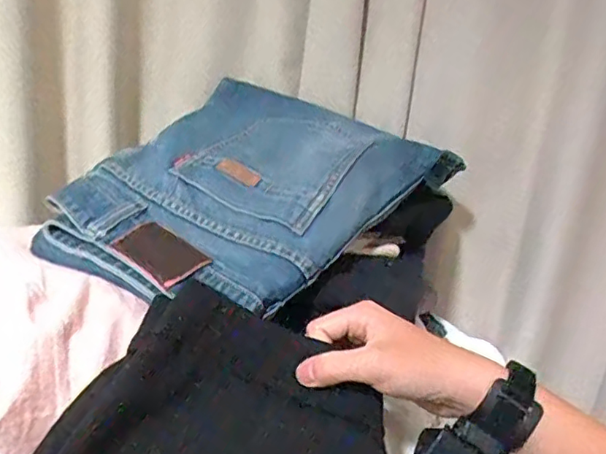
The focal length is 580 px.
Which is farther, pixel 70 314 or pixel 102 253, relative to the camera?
pixel 102 253

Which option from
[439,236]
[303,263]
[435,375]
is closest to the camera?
[435,375]

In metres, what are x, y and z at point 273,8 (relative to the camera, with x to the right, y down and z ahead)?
(-0.037, -0.276, 0.731)

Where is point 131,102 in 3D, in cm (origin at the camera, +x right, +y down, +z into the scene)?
(-24.8, -18.1, 84.0)

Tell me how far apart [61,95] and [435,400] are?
2.279 feet

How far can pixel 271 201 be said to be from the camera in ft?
1.782

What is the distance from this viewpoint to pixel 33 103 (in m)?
0.839

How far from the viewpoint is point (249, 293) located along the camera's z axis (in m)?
0.469

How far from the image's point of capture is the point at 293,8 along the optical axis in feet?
2.349

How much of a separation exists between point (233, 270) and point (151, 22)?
1.651 feet

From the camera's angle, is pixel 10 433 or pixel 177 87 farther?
pixel 177 87

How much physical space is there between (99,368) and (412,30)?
1.551ft

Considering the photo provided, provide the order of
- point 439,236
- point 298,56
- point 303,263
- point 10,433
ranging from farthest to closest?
point 439,236
point 298,56
point 303,263
point 10,433

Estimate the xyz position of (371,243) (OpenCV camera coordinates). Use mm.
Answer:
(70, 17, 593)

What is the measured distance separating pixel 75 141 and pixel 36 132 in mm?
58

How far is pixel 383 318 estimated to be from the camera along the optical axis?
16.69 inches

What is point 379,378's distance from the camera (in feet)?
1.288

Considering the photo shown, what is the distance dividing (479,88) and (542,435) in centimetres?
37.4

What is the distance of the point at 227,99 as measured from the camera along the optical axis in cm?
70.6

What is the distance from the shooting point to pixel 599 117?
0.622 m

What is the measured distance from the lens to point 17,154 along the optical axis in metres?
0.825

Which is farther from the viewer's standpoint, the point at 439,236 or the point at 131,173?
the point at 439,236

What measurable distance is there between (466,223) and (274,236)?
1.244 feet
